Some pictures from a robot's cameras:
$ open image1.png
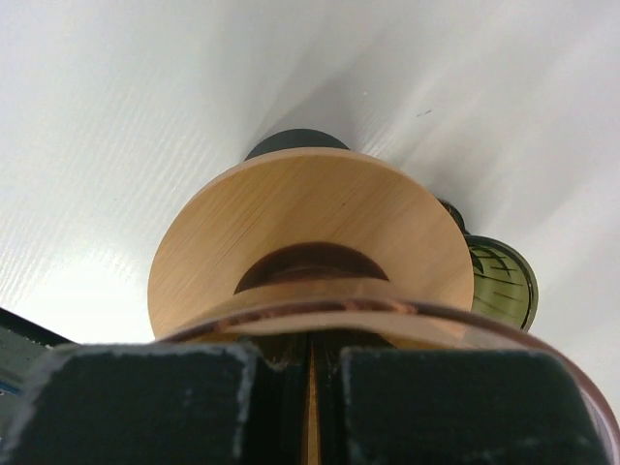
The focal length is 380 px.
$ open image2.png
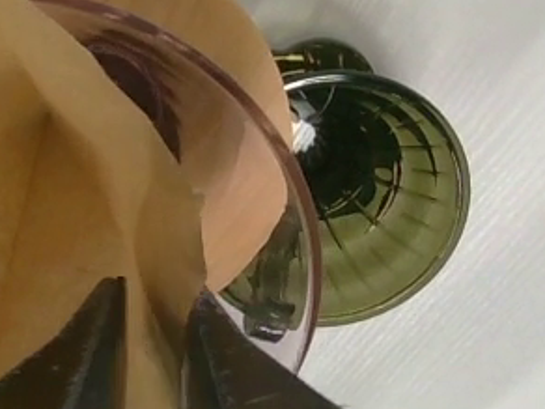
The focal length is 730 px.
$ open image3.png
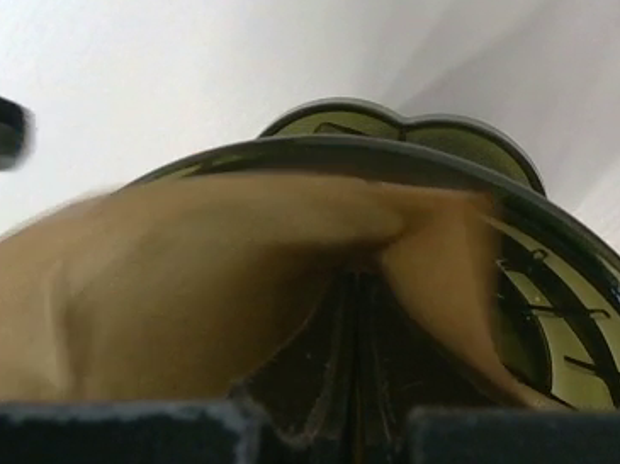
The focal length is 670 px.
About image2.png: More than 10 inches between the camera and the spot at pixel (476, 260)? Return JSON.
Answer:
{"result": true}
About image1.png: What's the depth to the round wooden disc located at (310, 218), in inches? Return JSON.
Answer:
{"result_in": 4.9}
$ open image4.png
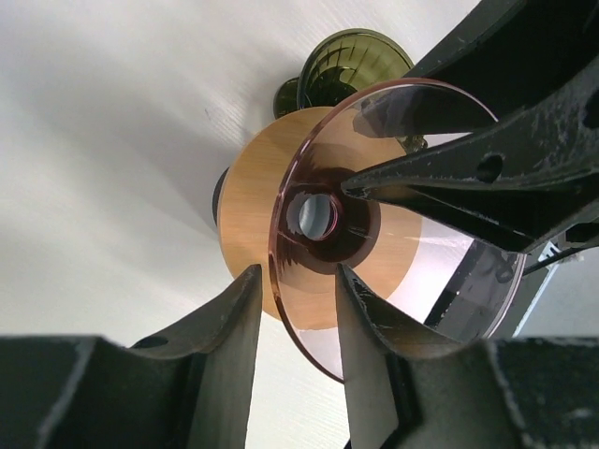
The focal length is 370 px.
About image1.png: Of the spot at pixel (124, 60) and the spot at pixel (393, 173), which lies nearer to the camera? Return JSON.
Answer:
{"result": "spot at pixel (393, 173)"}
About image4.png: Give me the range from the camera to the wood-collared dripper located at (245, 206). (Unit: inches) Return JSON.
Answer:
{"result_in": 7.0}
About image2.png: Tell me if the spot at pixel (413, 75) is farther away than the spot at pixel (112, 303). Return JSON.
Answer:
{"result": true}
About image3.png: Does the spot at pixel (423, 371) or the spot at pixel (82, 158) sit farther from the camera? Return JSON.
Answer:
{"result": "spot at pixel (82, 158)"}
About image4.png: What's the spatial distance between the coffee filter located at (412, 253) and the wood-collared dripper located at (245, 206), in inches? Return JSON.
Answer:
{"result_in": 3.9}
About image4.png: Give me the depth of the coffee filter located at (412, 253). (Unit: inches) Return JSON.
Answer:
{"result_in": 8.3}
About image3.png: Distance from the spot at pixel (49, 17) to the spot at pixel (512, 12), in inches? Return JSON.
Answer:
{"result_in": 8.6}
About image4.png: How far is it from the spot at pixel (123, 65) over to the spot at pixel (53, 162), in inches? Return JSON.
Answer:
{"result_in": 3.5}
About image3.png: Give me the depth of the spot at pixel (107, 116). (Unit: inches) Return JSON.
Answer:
{"result_in": 13.0}
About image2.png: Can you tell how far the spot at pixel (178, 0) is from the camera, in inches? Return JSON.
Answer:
{"result_in": 7.3}
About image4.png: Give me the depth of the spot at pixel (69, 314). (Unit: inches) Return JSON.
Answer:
{"result_in": 11.1}
